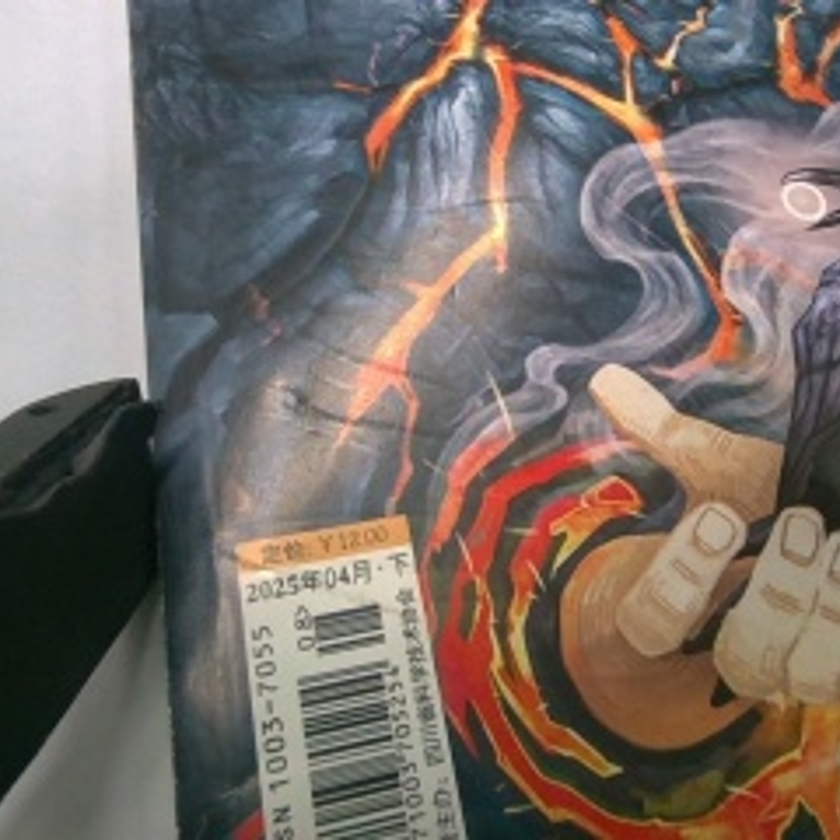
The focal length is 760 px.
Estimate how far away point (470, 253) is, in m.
0.098
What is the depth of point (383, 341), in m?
0.092
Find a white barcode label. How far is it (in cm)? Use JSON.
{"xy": [337, 698], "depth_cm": 7.8}
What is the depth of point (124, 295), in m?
0.107
